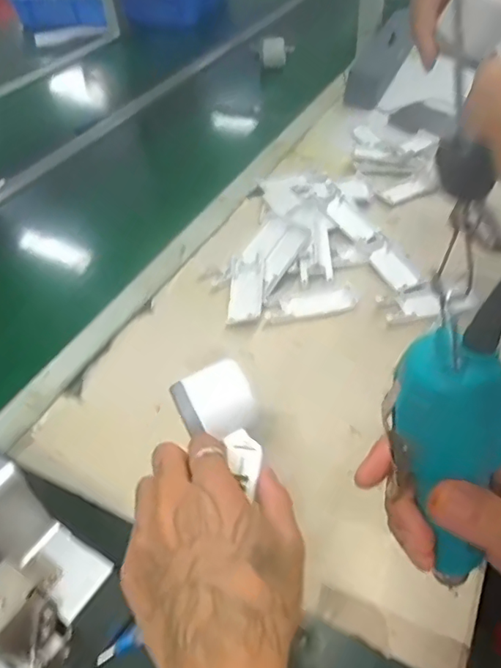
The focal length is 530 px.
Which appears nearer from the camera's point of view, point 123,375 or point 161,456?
point 161,456

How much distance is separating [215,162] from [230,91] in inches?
10.28

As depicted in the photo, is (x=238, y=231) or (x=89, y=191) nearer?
(x=238, y=231)

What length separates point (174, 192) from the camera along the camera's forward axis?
1.81 meters

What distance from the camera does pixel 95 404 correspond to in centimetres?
52.0

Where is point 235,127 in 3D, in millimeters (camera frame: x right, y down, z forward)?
(-45, -615, 1561)

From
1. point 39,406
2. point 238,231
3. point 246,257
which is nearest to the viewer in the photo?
point 39,406

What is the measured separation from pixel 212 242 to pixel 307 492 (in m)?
0.38

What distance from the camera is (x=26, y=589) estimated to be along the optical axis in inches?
11.96

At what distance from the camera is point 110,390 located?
535 millimetres

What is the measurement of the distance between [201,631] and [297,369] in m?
0.32

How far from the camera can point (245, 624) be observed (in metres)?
0.25

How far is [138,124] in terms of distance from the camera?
66.71 inches

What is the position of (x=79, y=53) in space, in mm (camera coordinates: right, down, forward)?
(-484, -794, 1485)

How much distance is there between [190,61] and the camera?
1465 millimetres

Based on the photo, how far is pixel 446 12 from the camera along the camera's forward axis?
1.386 feet

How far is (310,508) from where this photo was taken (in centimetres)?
45.6

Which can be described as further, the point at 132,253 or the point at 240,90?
the point at 132,253

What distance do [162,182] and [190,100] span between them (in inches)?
12.69

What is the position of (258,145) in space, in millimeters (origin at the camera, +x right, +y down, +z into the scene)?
(25, -570, 1588)

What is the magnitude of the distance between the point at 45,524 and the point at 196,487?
12.6cm

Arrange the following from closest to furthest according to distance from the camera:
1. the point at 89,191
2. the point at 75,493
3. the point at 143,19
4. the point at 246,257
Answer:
the point at 75,493 → the point at 246,257 → the point at 143,19 → the point at 89,191

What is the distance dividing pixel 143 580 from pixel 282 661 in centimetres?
8.1
